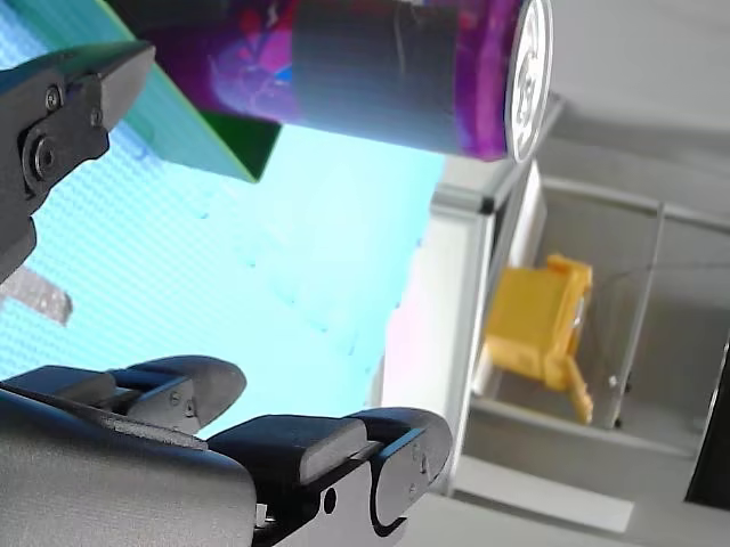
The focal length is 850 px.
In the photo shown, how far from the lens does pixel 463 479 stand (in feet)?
6.984

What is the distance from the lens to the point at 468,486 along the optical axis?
6.942 feet

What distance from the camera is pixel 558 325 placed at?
1.705 metres

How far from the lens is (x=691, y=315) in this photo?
6.877ft

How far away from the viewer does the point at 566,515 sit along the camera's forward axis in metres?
1.983

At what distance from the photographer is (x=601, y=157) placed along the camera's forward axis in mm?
2449
